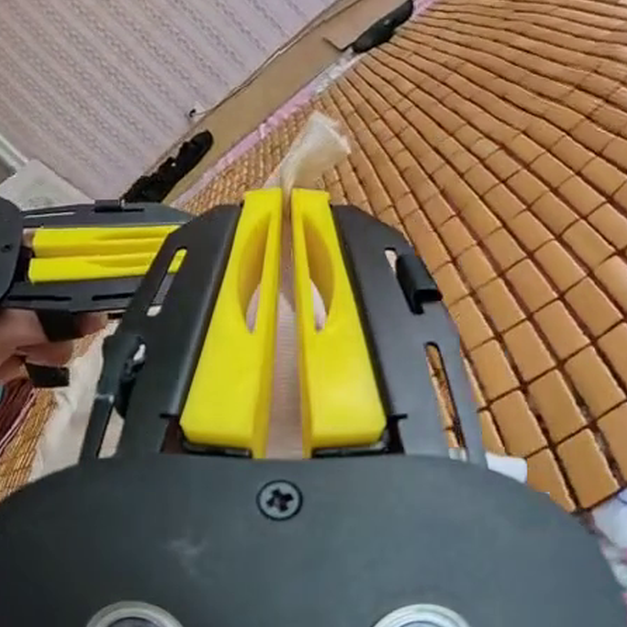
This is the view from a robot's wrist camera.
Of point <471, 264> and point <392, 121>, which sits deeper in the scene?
Point <392, 121> is the more distant one.
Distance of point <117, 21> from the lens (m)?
Depth: 1.275m.
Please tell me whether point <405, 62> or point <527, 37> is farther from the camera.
Point <405, 62>, it's more distant.
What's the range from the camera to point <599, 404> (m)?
The camera is 0.180m from point <599, 404>.
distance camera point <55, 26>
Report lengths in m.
Somewhere near 1.226m.
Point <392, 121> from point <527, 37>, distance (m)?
Straight line: 0.210m.
